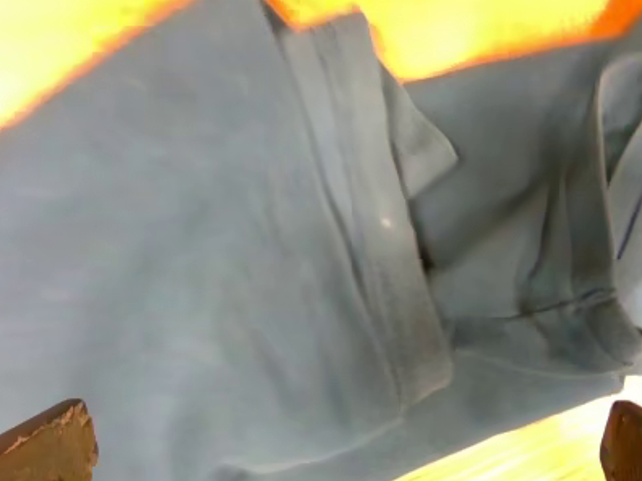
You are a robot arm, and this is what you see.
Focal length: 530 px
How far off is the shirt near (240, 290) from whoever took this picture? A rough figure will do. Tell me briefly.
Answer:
24 centimetres or so.
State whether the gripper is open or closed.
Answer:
Open
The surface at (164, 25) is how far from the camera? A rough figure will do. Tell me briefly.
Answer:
I'd say 22 centimetres.
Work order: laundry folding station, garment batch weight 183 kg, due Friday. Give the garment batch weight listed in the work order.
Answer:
The garment batch weight is 183 kg.
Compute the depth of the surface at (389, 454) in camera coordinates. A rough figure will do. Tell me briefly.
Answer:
Roughly 26 centimetres from the viewpoint.
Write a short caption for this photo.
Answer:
Rumpled cloth between gripper fingers
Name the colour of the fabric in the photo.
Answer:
The fabric is grey.
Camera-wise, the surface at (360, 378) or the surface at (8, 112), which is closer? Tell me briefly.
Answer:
Going with the surface at (8, 112).
